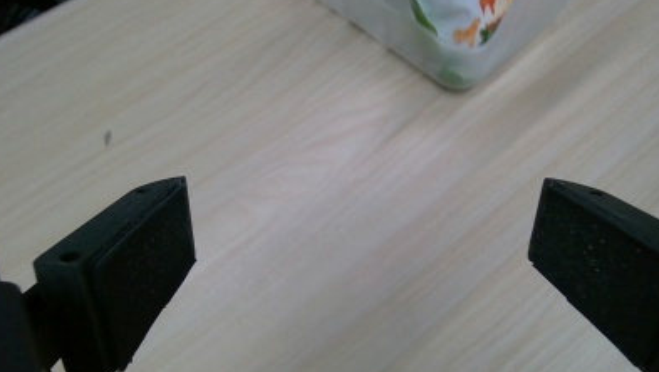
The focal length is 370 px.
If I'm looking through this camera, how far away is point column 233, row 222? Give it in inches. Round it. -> 10 inches
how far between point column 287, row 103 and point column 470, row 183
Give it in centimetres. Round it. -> 16 centimetres
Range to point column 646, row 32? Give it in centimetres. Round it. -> 29 centimetres
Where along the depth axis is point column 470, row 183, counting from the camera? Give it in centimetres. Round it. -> 25 centimetres
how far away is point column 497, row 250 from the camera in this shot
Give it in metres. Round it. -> 0.23 metres
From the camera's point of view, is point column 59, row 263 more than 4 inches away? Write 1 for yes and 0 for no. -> 0
